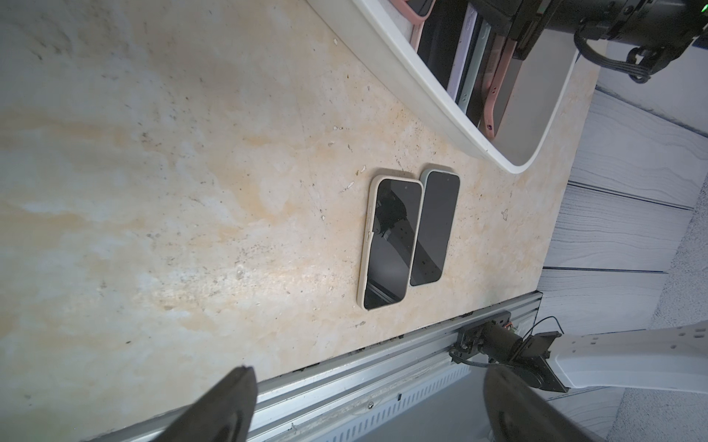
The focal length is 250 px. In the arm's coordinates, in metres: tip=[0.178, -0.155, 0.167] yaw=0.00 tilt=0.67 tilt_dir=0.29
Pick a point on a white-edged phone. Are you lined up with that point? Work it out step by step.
White-edged phone: at (394, 194)
Going straight down, the gripper lands at: (254, 253)
Offset right in the image: about 0.149 m
Offset up in the image: about 0.035 m
Image right, in the arm's axes = (cos(yaw), sin(yaw)) = (cos(0.00), sin(0.00)) = (1.000, 0.000)
Image up, in the arm's axes = (-sin(yaw), cos(yaw)) = (0.000, 1.000)
Move = offset right * image right + offset up * image up = 0.149 * (1.000, 0.000) + 0.035 * (0.000, 1.000) = (0.149, 0.035) m
New position = tip + move = (0.178, -0.155) + (0.149, 0.035) = (0.327, -0.120) m
Length of the move = sqrt(0.149^2 + 0.035^2) = 0.153 m
Lined up (within 0.02 m)? 0.153 >= 0.02, so no
